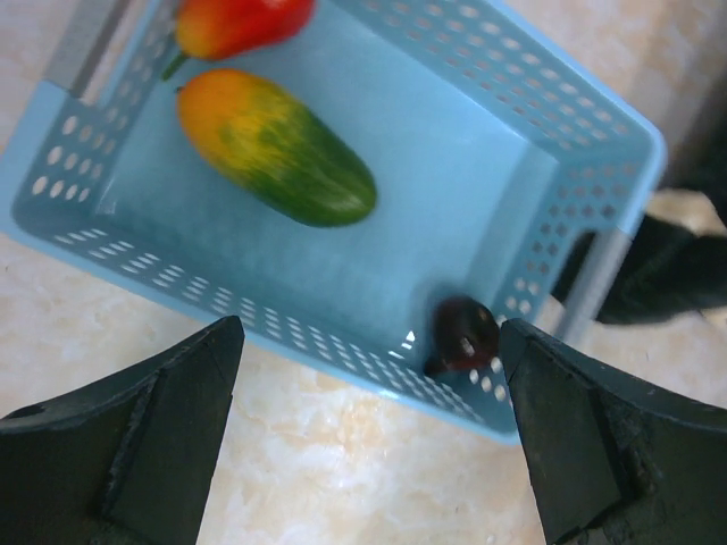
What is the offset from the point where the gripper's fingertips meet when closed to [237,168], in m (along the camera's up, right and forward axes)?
(0.073, -0.069, 0.080)

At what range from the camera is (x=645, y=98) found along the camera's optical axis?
35.8 centimetres

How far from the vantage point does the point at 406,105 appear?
11.89 inches

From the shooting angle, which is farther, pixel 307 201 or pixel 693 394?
pixel 693 394

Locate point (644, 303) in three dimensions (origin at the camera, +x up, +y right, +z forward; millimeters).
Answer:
(-21, 186, 297)

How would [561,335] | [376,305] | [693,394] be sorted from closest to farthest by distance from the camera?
[561,335], [376,305], [693,394]

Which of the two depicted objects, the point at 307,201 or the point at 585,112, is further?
the point at 585,112

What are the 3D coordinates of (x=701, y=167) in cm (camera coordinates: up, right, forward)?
(7.2, 22.7, 30.0)

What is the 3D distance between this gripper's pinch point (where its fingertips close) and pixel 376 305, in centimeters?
16.1

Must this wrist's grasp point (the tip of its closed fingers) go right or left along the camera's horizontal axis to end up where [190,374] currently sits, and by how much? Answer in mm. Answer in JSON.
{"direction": "left", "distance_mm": 45}

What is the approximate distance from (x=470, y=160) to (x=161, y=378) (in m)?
0.27

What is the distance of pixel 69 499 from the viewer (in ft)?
0.22

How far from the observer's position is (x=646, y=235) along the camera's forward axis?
0.28 metres

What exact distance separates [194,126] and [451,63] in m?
0.17

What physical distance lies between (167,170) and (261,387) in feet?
0.49

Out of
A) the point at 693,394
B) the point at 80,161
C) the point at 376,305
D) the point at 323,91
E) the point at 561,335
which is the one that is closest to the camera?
the point at 80,161

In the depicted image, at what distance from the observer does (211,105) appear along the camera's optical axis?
0.22 m

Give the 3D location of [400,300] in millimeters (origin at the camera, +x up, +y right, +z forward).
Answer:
(-19, 22, 314)

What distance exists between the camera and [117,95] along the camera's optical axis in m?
0.22

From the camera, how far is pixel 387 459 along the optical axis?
0.33m

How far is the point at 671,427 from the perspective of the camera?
0.07 meters

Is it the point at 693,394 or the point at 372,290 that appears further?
the point at 693,394

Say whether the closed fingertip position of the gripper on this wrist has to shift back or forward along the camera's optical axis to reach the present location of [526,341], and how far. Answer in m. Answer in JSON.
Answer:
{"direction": "back", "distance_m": 0.024}

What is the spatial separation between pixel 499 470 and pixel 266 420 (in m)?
0.19

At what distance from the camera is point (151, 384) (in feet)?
0.30

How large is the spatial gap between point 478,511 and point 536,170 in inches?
10.73

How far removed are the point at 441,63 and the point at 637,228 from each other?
0.17 metres
